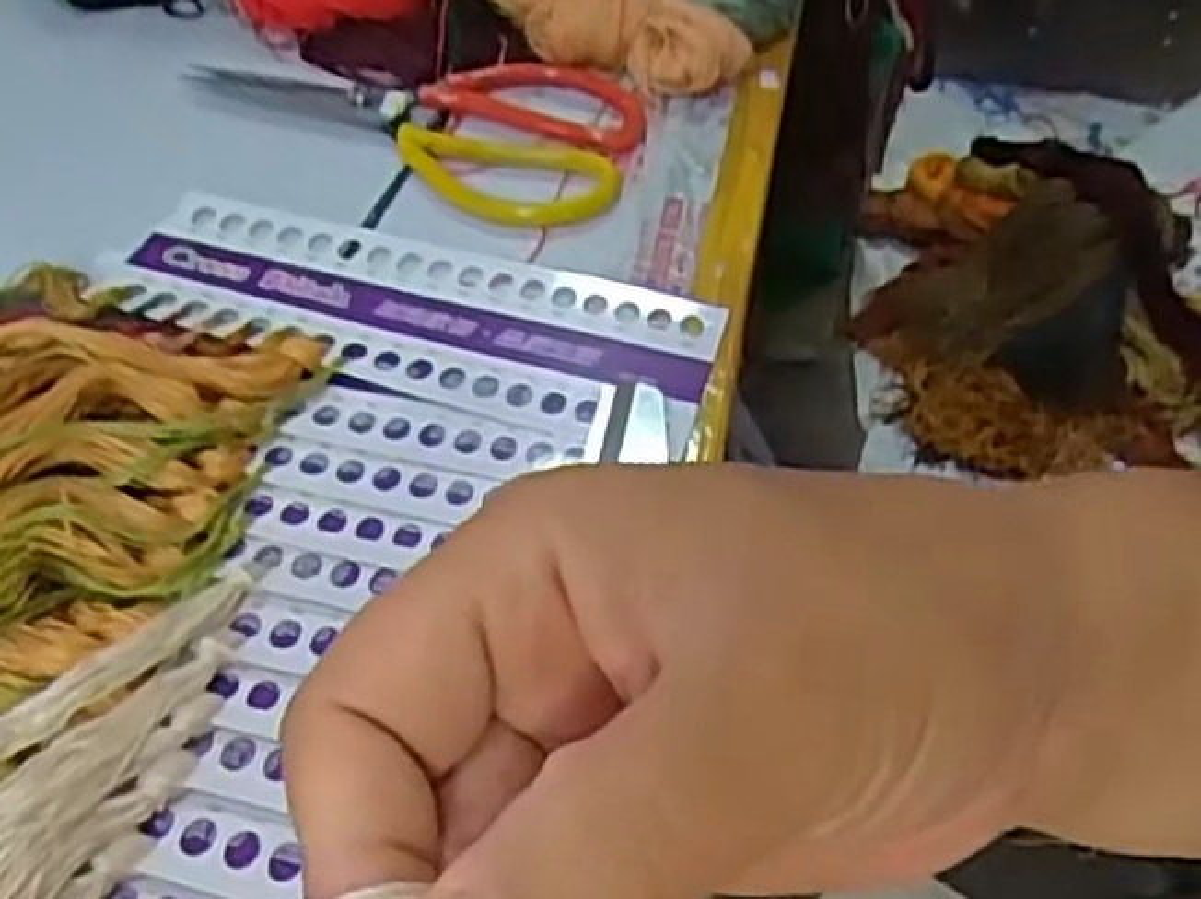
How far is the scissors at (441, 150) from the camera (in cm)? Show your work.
Edges: (187, 77), (608, 77)
Real size across the view ≈ 19.7 cm
Size in the image = 608 − 187 = 421 px
Focal length ≈ 1250 px
Distance from the camera = focal length × real size ÷ size in the image = 1250 × 19.7 ÷ 421 = 58.5 cm
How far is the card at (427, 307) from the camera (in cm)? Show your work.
Edges: (152, 231), (714, 359)
Real size across the view ≈ 23.1 cm
Size in the image = √((714 − 152)² + (359 − 231)²) = 576 px
Distance from the camera = focal length × real size ÷ size in the image = 1250 × 23.1 ÷ 576 = 50.1 cm
